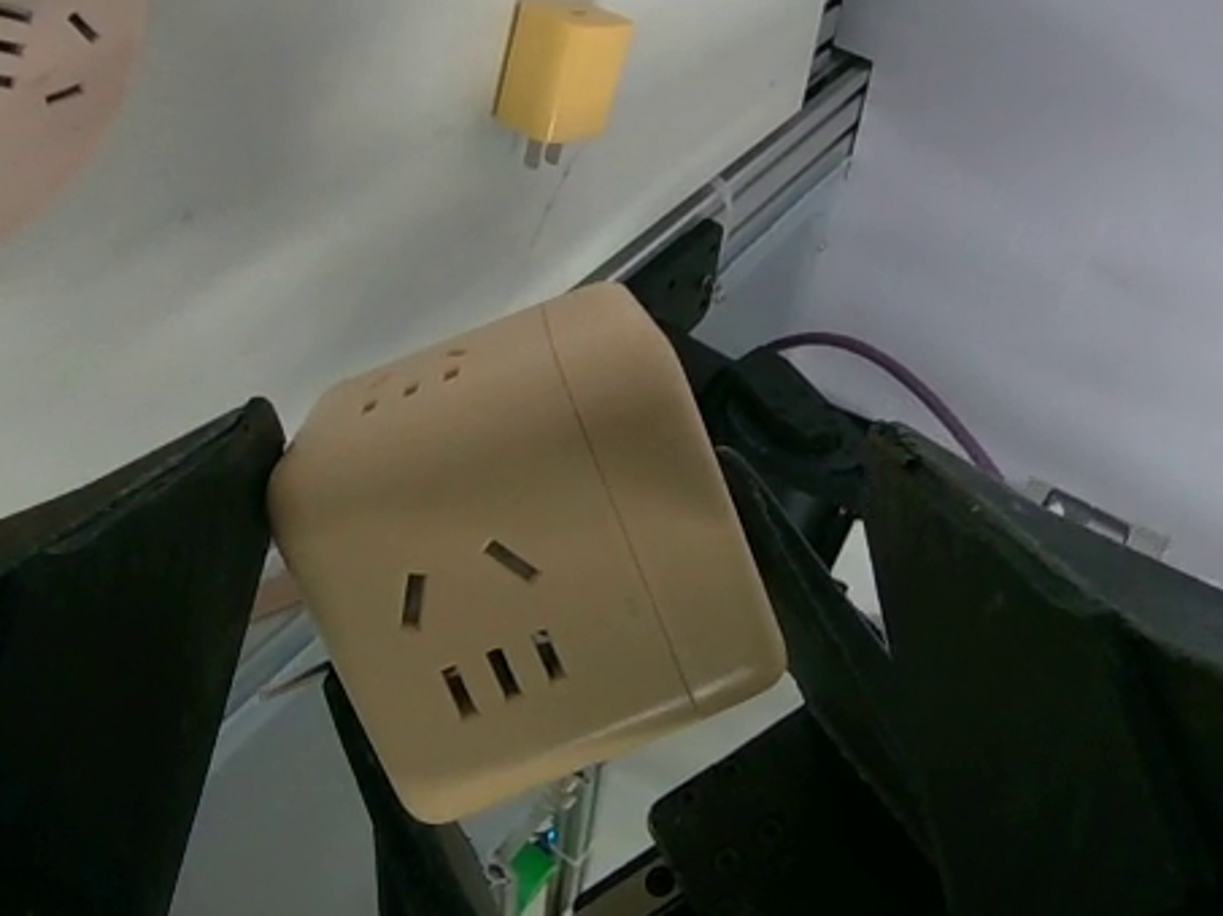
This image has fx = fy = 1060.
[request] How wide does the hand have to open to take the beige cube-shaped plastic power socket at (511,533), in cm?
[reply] Looks like 5.5 centimetres.
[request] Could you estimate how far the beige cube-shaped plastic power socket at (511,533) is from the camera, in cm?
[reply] About 13.6 centimetres.
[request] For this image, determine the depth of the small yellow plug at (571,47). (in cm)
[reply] Close to 35.1 centimetres.
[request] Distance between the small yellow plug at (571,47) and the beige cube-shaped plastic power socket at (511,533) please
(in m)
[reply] About 0.244 metres, straight-line.
